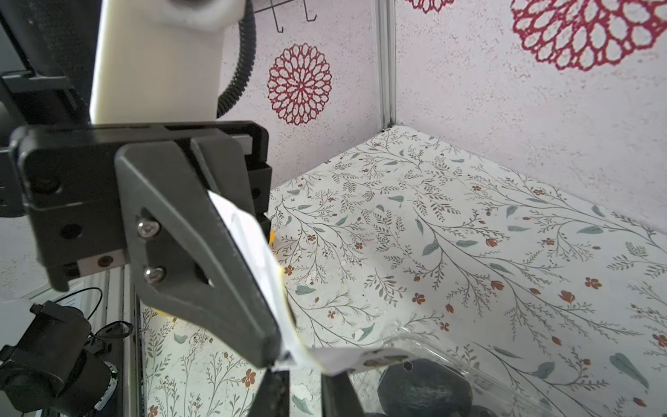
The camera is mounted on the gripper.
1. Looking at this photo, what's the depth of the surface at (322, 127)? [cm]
Roughly 76.6 centimetres.
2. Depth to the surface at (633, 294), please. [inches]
Its depth is about 15.2 inches.
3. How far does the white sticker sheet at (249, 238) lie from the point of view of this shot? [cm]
Roughly 8.0 centimetres.
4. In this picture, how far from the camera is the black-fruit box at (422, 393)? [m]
Depth: 0.271 metres.
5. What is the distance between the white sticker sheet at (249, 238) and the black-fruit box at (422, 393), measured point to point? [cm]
I get 26.4 centimetres.
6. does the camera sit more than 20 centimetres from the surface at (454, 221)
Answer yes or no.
Yes
